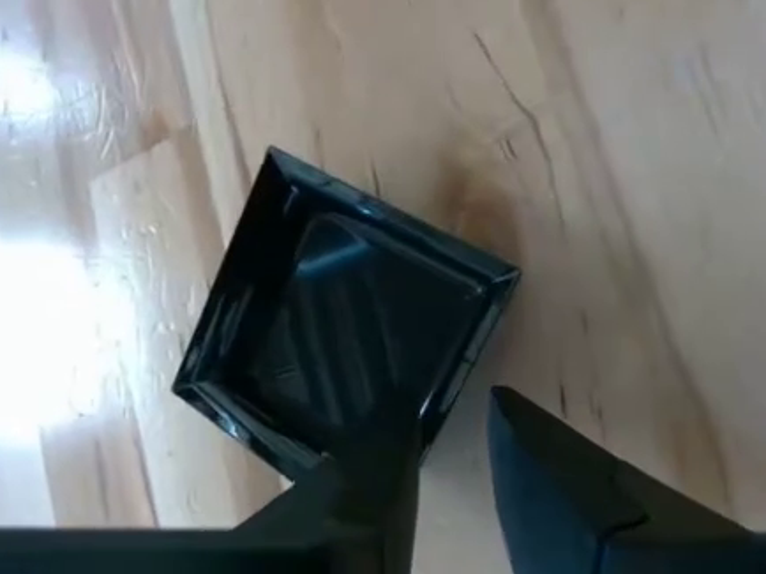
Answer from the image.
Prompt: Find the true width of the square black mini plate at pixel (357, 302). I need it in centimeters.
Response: 5.5 centimeters

